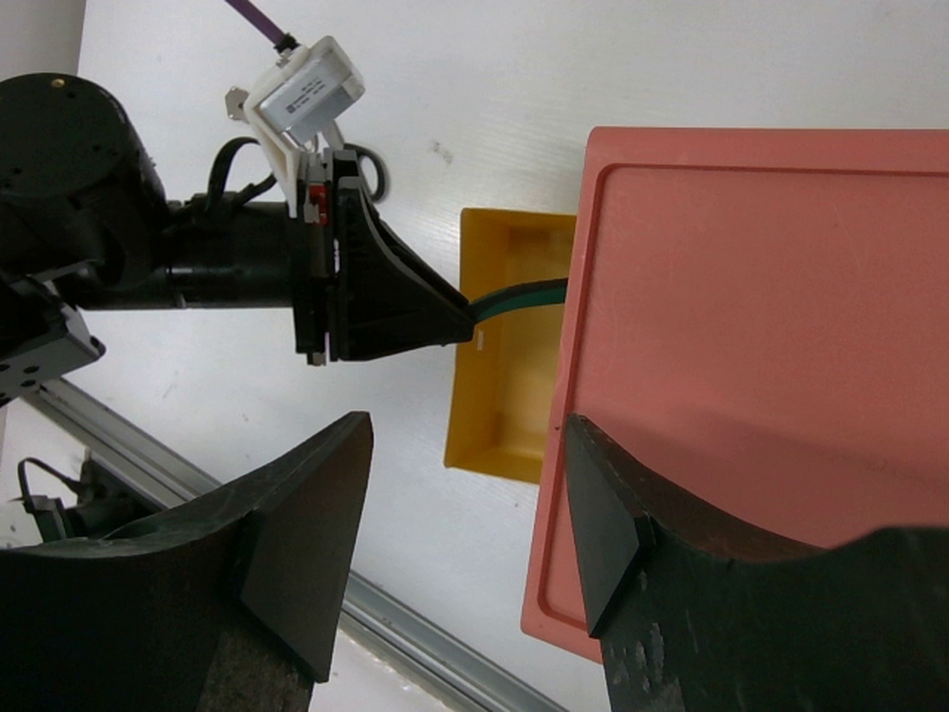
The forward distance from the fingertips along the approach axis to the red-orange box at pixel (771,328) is 4.0 centimetres.
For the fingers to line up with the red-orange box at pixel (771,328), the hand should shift 9.4 centimetres right.
